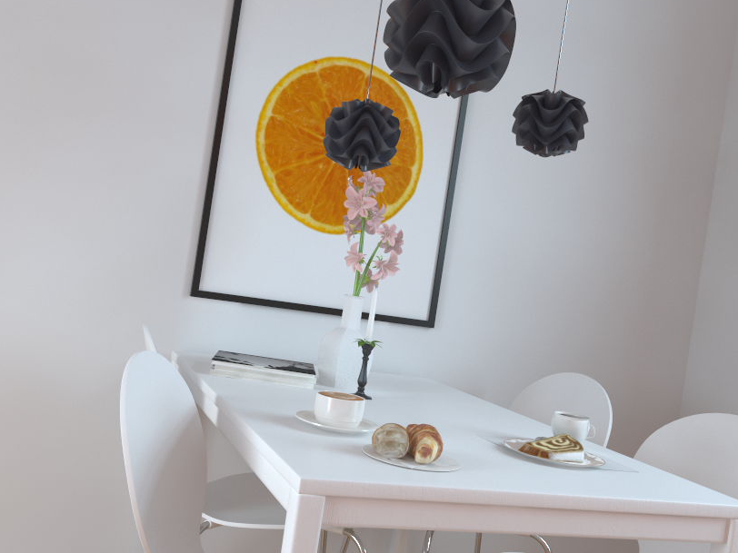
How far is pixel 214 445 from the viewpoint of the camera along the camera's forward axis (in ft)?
7.88

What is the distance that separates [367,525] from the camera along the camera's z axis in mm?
1186

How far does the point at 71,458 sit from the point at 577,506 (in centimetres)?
151

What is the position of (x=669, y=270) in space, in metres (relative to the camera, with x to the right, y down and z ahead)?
(1.08, -0.02, 3.00)

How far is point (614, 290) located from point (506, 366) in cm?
50

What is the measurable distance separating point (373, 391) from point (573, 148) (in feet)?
2.57

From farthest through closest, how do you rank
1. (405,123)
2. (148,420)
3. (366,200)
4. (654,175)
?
1. (654,175)
2. (405,123)
3. (366,200)
4. (148,420)

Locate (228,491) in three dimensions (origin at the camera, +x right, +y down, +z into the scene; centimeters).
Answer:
(-37, 57, 213)

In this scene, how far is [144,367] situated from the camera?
145cm

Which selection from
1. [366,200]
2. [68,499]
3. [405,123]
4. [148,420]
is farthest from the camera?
[405,123]

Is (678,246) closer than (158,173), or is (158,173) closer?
(158,173)

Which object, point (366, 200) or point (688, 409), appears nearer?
point (366, 200)

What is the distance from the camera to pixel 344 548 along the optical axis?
239cm

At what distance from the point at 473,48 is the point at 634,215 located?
1.40 metres

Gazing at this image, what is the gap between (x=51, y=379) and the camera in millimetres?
2215

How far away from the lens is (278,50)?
2.40 meters

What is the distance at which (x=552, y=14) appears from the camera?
2756 mm

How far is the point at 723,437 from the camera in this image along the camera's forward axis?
6.50 feet

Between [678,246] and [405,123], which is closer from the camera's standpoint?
[405,123]

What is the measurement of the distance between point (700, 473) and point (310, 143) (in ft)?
4.54

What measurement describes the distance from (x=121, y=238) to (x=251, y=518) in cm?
88

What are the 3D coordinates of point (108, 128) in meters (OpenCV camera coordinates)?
(-0.74, -0.42, 2.24)

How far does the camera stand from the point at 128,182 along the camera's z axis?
2265mm
